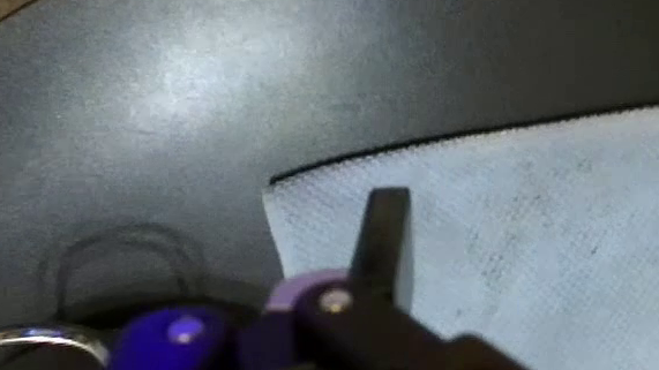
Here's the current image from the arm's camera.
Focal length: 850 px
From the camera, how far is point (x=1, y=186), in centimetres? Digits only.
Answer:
51.4
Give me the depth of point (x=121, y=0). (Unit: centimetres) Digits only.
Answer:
47.4
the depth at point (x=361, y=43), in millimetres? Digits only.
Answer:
467
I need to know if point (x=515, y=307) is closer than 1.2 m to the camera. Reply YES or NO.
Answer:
YES
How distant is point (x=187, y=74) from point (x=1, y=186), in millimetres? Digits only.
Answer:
123
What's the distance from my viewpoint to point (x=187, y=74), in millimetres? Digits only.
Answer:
482
